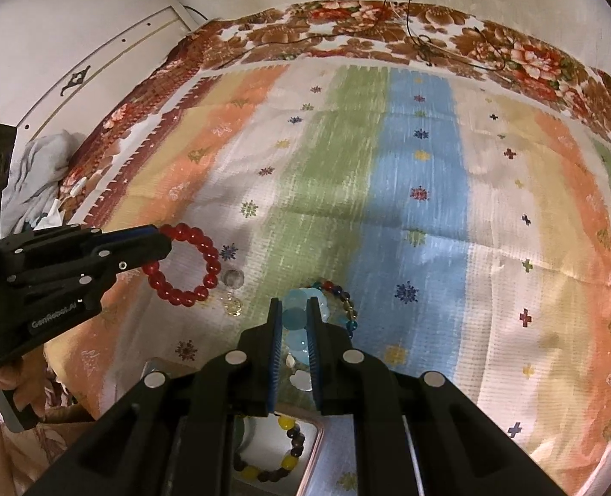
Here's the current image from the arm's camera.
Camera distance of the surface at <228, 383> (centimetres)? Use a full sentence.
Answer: From where the picture was taken, the surface at <228, 383> is about 6.8 cm away.
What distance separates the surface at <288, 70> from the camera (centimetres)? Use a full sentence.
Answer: From the lens, the surface at <288, 70> is about 48.3 cm away.
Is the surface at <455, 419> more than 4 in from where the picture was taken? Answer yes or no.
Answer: no
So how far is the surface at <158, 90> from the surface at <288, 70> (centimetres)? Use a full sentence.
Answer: From the surface at <158, 90> to the surface at <288, 70> it is 41.7 cm.
